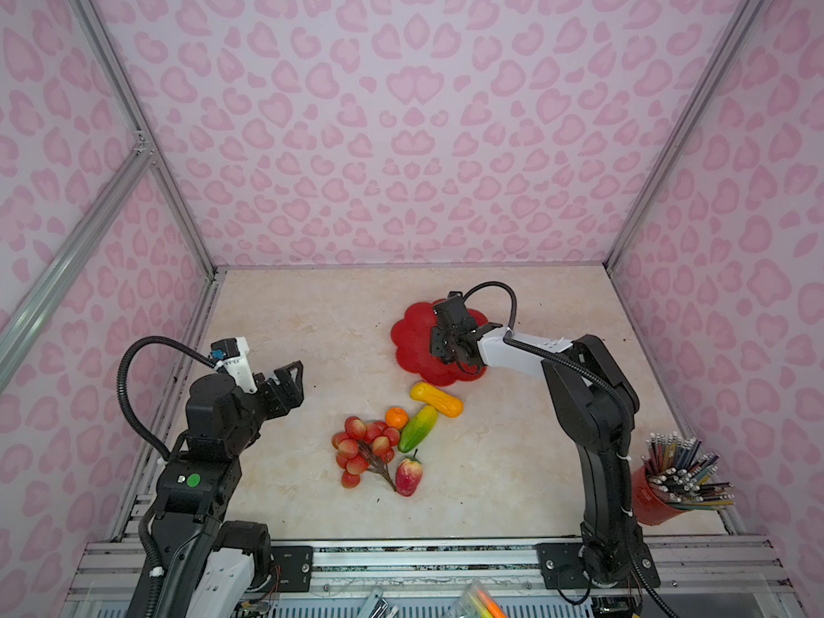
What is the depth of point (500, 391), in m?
0.979
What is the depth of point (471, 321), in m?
0.829
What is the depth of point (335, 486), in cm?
84.4
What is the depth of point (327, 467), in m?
0.866
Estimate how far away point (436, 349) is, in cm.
94.7
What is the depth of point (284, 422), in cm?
93.4
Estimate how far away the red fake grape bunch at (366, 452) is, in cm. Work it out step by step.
Edges: (337, 452), (394, 452)
Physical span ≈ 11.5 cm
Span in pixels = 394 - 337 = 57 px
Focal length ≈ 420 px
Depth = focal length × physical span / span in pixels = 420 × 11.5 / 57 = 84.7 cm
